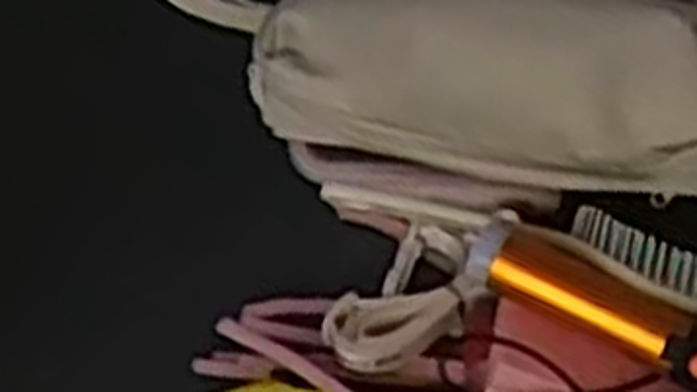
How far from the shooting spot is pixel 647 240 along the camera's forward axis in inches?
25.67

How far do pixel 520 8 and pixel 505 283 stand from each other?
5.28 inches

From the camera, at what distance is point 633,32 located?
68.3 centimetres

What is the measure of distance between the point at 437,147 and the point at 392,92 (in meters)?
0.03

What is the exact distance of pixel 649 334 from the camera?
0.63 meters

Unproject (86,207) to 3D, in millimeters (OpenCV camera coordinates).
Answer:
(-165, 8, 971)

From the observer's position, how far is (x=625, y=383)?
0.64 meters

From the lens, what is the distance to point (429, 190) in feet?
2.33

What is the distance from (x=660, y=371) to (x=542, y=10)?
0.580 ft

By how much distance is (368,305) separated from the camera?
711 mm

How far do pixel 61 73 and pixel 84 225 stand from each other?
0.344 ft

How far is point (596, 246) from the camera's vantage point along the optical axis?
0.65 meters

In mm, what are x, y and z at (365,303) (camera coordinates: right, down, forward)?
(8, 51, 714)

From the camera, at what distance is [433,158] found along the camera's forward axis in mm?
694

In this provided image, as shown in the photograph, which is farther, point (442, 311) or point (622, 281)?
point (442, 311)

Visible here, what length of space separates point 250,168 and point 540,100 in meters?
0.29

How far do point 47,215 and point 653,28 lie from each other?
1.469 ft

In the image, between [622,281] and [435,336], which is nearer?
[622,281]

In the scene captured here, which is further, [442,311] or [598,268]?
[442,311]

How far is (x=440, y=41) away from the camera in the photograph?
0.69 metres

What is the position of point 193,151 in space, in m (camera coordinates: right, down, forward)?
(-0.095, -0.027, 0.944)
